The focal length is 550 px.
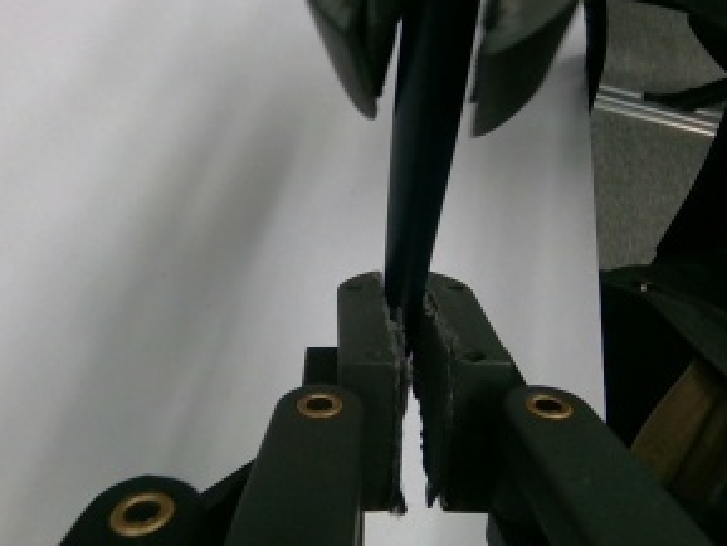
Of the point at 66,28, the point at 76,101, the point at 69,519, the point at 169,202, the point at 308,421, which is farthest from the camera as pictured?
the point at 66,28

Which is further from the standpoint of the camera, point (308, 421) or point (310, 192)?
point (310, 192)

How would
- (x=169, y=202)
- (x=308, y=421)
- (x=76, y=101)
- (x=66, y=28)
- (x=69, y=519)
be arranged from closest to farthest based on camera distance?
1. (x=308, y=421)
2. (x=69, y=519)
3. (x=169, y=202)
4. (x=76, y=101)
5. (x=66, y=28)

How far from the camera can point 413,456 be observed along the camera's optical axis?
0.627 feet

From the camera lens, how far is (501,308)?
22.5 centimetres

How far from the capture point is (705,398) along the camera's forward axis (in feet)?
1.033

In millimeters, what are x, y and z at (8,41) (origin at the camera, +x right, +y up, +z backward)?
(-176, 115, -267)

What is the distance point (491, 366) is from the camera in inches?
3.10

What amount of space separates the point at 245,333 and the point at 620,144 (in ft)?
4.337

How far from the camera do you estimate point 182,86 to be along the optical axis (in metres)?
0.266

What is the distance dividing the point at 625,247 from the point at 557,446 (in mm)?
1180

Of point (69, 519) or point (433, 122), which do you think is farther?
point (69, 519)

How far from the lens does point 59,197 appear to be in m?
0.224

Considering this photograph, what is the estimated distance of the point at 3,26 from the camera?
273 millimetres

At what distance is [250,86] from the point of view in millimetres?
272

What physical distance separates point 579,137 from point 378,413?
251 millimetres

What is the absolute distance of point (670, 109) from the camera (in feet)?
4.540

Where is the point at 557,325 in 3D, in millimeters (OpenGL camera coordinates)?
(79, -22, -225)

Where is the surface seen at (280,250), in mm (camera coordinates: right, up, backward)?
(-34, 9, -225)

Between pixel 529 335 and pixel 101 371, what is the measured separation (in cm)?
16.2

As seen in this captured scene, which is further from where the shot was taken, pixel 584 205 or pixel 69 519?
pixel 584 205

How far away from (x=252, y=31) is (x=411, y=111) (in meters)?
0.254
